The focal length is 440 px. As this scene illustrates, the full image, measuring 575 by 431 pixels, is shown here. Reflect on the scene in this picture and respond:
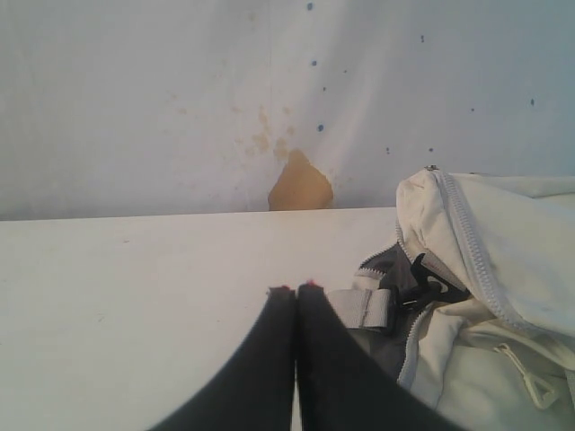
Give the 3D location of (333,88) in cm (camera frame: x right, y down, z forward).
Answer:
(7.7, -17.4, 71.7)

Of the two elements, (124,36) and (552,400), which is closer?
(552,400)

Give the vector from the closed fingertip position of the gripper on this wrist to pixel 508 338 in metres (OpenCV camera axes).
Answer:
(0.157, 0.070, 0.198)

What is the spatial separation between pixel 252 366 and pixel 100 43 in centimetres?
72.1

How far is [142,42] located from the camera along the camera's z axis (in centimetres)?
68.8

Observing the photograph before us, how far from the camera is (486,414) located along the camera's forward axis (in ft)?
0.96

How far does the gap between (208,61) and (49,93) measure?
0.26 metres

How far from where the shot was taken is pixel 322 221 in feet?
2.36

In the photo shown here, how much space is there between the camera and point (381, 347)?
34.4 centimetres

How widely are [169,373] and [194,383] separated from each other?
30mm

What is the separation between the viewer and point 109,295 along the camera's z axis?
53.3 cm

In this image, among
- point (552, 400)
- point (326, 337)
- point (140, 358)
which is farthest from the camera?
point (140, 358)

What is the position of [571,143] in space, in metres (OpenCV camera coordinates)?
(0.484, -0.089, 0.756)

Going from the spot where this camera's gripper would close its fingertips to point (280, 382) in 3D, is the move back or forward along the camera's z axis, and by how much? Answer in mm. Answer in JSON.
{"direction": "back", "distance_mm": 46}

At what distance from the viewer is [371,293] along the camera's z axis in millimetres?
405

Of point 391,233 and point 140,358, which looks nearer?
point 140,358

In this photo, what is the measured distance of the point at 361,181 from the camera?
0.78 m

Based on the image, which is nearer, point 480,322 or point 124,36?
point 480,322

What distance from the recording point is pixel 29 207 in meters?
0.80

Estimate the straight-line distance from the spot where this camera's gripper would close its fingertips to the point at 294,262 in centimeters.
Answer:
47.6

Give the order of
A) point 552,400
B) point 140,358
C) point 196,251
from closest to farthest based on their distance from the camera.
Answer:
point 552,400 → point 140,358 → point 196,251

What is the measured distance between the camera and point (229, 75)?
0.71 meters

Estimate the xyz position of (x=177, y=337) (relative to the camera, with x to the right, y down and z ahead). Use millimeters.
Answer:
(-111, 145, 455)

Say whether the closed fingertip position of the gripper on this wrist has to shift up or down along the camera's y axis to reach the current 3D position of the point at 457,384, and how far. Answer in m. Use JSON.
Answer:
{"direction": "down", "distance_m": 0.094}

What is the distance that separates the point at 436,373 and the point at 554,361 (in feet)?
0.28

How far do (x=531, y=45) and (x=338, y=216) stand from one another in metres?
0.40

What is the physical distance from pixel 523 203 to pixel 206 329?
12.75 inches
